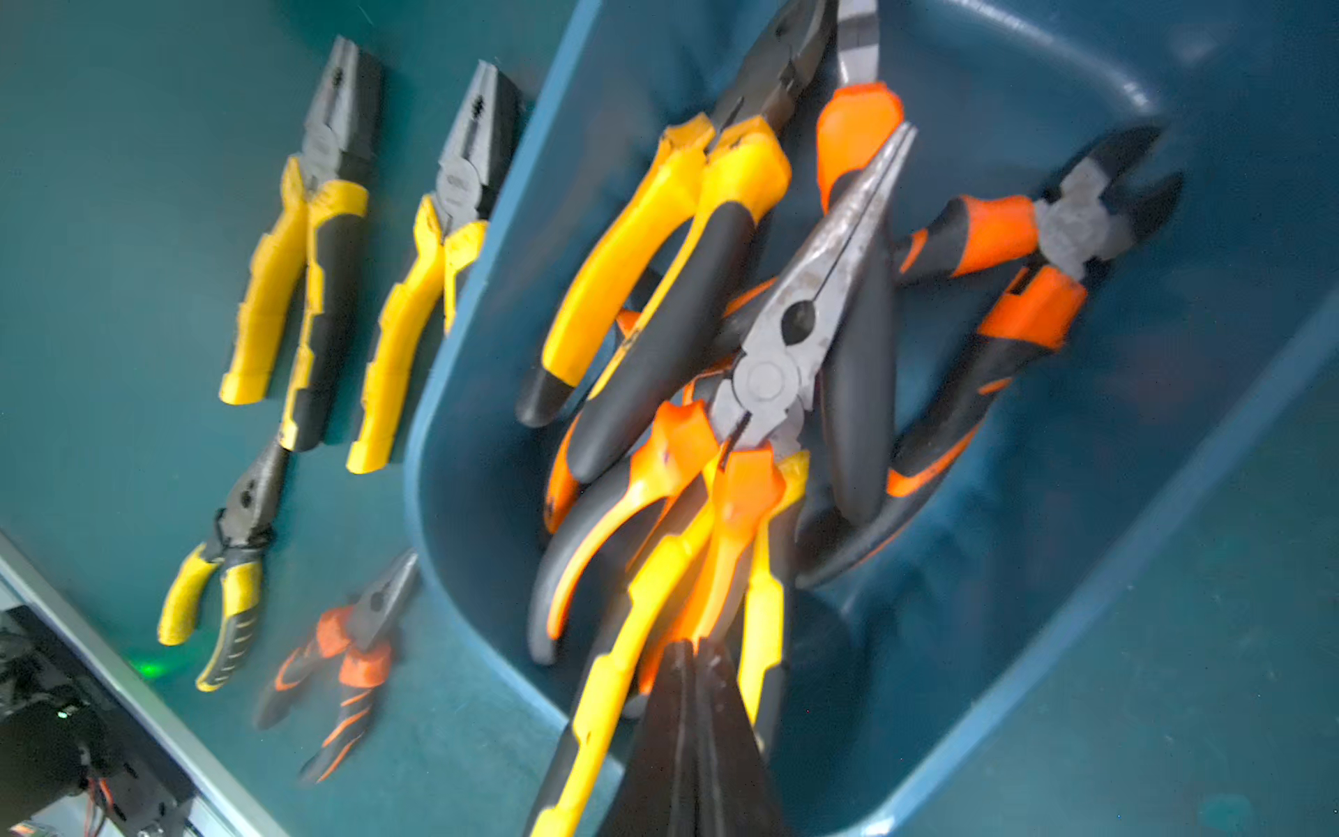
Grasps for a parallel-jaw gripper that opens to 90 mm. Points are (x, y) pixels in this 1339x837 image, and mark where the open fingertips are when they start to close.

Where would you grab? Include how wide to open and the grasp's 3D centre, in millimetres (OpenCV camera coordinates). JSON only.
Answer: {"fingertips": [[189, 537], [285, 610]], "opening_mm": 84, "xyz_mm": [-262, 90, 274]}

